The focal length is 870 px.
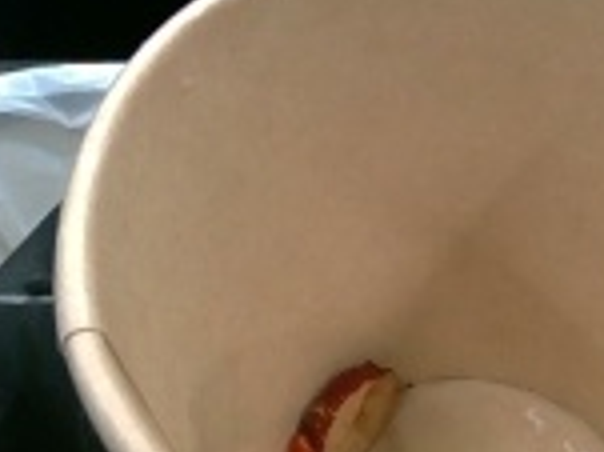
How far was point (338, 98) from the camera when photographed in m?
0.105

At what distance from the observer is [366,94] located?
0.108 meters

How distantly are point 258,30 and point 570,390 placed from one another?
0.092 metres

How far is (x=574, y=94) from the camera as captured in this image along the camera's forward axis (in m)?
0.109

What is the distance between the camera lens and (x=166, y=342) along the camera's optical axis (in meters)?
0.087

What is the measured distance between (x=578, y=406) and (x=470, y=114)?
63 millimetres

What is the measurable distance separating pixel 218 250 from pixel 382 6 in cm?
3.3

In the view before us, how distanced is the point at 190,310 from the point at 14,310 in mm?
23

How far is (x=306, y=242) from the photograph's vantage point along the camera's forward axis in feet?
0.388

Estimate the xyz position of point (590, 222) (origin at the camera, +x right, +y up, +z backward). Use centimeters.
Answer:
(4.2, 0.1, -12.2)

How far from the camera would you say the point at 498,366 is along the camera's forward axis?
15.8 cm

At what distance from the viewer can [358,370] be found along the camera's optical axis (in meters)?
0.148

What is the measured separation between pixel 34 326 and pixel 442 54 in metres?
0.059

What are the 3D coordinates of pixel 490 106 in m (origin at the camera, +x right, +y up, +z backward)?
(0.026, 0.016, -0.115)

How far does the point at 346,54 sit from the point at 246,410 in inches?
1.83

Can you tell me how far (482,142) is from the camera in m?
0.120

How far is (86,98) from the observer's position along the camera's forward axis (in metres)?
0.230

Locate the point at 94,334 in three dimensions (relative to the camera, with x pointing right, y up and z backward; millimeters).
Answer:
(-15, -8, -67)
